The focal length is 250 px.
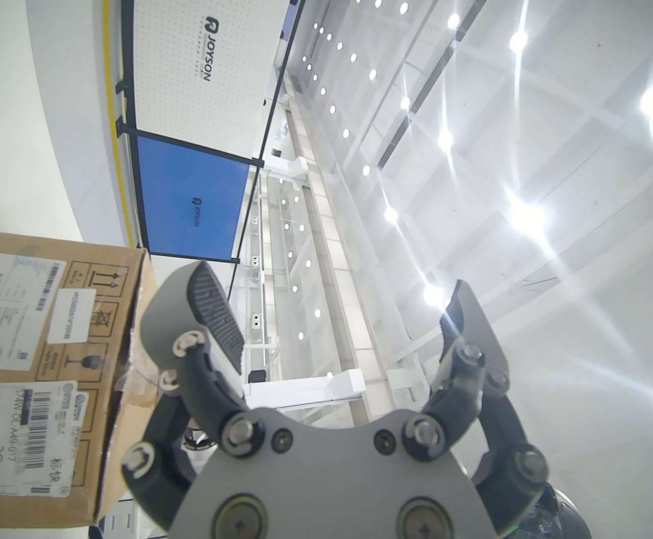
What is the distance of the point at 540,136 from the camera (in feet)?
11.402

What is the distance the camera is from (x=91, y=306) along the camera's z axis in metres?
0.209

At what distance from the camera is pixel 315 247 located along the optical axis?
7.366 meters

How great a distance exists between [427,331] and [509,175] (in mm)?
3119

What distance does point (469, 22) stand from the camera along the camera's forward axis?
4.188 m

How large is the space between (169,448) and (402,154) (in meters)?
6.444

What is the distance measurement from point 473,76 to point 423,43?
1.673m

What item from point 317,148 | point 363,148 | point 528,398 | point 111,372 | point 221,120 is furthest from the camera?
point 317,148

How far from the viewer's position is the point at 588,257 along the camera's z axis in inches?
121.85

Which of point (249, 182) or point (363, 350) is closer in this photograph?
point (249, 182)

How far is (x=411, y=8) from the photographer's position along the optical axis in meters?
5.113

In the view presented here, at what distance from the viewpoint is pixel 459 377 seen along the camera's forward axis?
0.076m

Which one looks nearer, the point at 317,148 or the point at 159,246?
the point at 159,246

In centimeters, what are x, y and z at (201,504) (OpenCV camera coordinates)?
(-2.9, 5.1, 4.9)

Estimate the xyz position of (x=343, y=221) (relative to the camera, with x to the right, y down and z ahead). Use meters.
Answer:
(0.299, -1.360, 6.922)

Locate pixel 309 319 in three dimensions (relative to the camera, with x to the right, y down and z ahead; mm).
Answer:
(-639, 1404, 6770)

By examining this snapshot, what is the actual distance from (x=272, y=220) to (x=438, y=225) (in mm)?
5452

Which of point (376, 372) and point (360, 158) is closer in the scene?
point (376, 372)

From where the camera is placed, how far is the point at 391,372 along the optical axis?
5.071m

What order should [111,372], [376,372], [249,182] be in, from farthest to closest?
[376,372]
[249,182]
[111,372]

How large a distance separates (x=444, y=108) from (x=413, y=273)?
3.415 meters

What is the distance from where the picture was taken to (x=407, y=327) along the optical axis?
17.368ft

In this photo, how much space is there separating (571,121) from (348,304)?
5.083 metres
